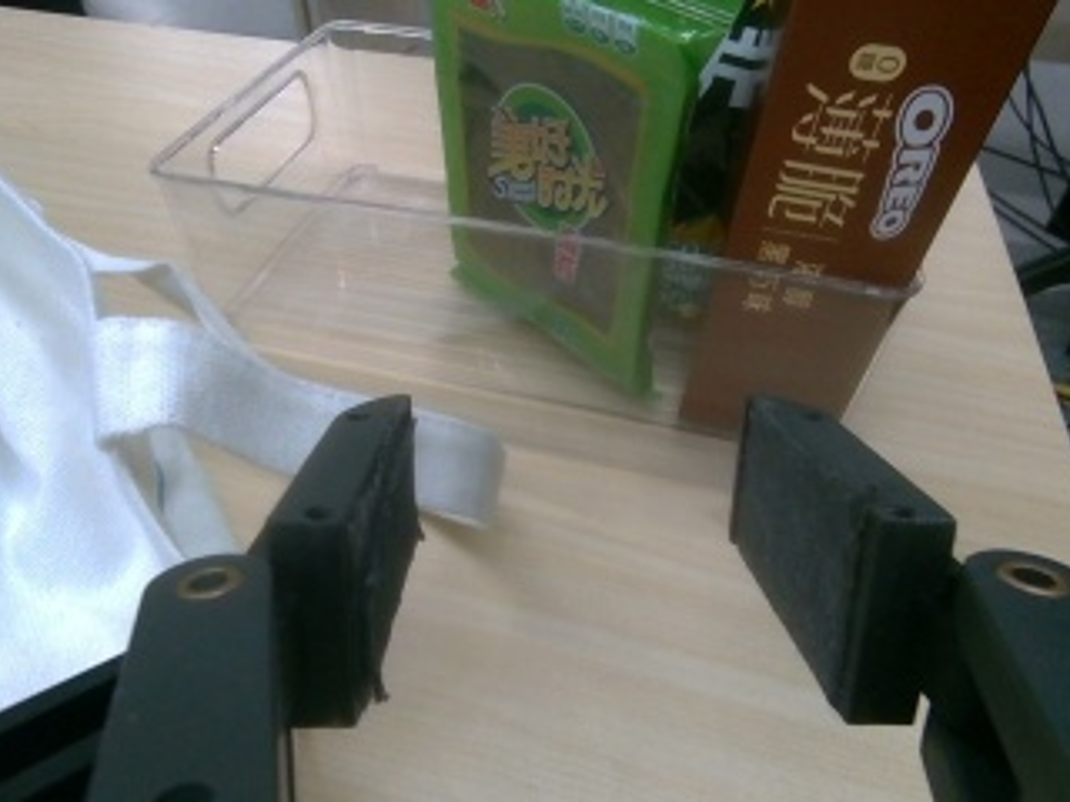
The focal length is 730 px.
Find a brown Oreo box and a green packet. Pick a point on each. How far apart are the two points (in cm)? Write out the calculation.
Brown Oreo box: at (894, 68), depth ≈ 17.1 cm
Green packet: at (566, 75), depth ≈ 21.5 cm
Offset across the image ≈ 7.6 cm
Depth offset = 21.5 - 17.1 = 4.4 cm
Total distance = sqrt(offset across the image^2 + depth offset^2) = sqrt(7.6^2 + 4.4^2) = 8.8 cm
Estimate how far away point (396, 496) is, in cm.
9.1
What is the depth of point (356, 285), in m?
0.276
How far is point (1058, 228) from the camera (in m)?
1.261
